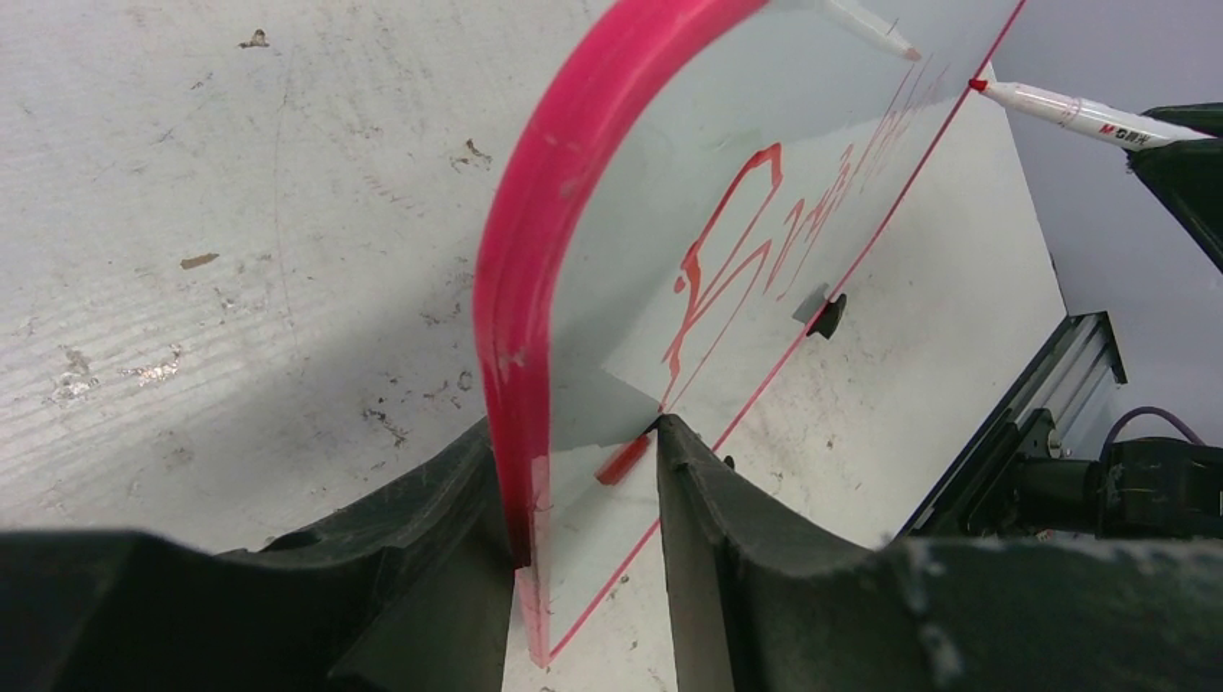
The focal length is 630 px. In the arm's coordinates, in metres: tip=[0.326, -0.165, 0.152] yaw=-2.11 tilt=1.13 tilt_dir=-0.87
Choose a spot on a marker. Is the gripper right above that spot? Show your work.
Marker: at (1131, 130)
Where the gripper would land: (407, 430)
Error right in the picture ≈ 0.157 m
Error up in the picture ≈ 0.095 m
Picture right, in the arm's axes = (cos(yaw), sin(yaw)) = (cos(-2.11), sin(-2.11)) = (-0.513, -0.858)
Picture up, in the arm's axes = (-sin(yaw), cos(yaw)) = (0.858, -0.513)
Move = error right · picture right + error up · picture up = 0.157 · (-0.513, -0.858) + 0.095 · (0.858, -0.513) = (0.001, -0.183) m
Goal = tip + move = (0.326, -0.165) + (0.001, -0.183) = (0.327, -0.348) m
Length of the move = √(0.001² + (-0.183)²) = 0.183 m
Lined up (within 0.02 m)? 0.183 ≥ 0.02, so no
